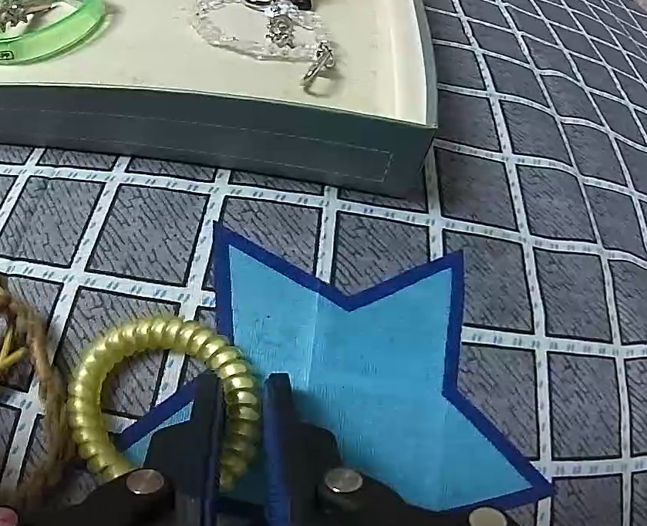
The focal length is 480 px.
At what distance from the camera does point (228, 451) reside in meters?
0.12

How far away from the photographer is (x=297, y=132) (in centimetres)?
15.1

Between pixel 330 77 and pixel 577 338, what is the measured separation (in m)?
0.15

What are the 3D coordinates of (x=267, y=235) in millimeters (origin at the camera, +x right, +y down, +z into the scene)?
(-18, -9, 158)

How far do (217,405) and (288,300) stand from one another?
1.90 inches

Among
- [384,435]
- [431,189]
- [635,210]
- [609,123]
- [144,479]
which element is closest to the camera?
[144,479]

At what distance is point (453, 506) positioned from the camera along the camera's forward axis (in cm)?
12.1

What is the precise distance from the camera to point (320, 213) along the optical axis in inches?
6.53

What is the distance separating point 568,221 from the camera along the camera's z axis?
7.30 inches

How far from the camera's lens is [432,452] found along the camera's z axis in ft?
0.42

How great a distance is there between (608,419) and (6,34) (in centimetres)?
33.6

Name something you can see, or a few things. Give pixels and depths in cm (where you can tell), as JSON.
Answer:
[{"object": "checked cloth", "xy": [599, 224], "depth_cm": 19.0}, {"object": "green bangle", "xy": [44, 27]}, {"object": "gold spiral hair tie", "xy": [167, 355]}, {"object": "grey tray", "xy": [129, 131], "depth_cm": 15.5}, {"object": "clear bead chain", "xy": [267, 31]}]

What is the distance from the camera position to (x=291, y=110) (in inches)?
5.65

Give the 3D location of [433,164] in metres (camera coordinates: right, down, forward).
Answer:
(0.046, -0.040, 0.189)

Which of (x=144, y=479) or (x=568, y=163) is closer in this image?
(x=144, y=479)

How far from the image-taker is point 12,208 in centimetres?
14.8

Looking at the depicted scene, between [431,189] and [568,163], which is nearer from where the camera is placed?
[431,189]

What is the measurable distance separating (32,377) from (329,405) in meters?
0.09
